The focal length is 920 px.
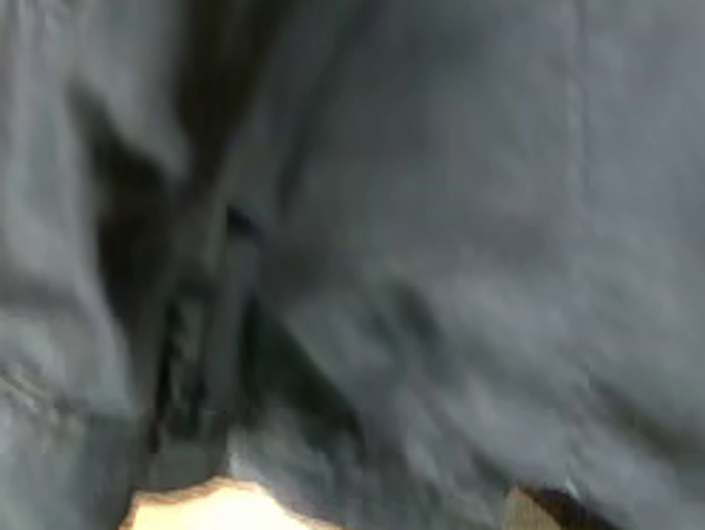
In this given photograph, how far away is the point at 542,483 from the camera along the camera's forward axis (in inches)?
6.17

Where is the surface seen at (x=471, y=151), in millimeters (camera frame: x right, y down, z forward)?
(17, -17, 136)

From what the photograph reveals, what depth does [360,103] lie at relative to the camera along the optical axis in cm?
13.8

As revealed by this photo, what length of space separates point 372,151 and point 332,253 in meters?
0.02

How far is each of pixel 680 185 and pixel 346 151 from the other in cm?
4.7

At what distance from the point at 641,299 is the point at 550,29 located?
0.131ft

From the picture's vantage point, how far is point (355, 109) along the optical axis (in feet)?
0.45

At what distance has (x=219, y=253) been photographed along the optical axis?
152 millimetres

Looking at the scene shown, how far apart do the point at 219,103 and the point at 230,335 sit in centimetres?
4.9

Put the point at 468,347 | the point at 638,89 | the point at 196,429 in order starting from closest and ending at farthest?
the point at 638,89
the point at 468,347
the point at 196,429

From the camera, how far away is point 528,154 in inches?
5.23

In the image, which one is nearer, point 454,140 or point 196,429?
point 454,140

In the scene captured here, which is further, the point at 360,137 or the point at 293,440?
the point at 293,440

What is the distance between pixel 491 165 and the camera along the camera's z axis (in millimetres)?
135

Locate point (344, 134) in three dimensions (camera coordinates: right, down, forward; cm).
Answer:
(-0.2, -2.0, 14.1)

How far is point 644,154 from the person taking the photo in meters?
0.13

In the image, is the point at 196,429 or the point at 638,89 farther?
the point at 196,429

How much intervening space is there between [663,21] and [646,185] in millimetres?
22

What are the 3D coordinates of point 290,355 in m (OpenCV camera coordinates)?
(-0.012, 0.016, 0.166)

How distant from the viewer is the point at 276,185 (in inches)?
5.78

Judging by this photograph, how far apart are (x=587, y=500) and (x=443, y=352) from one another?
3.1cm

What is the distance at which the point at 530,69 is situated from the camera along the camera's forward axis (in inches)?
5.01

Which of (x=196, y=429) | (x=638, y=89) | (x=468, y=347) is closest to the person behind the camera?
(x=638, y=89)
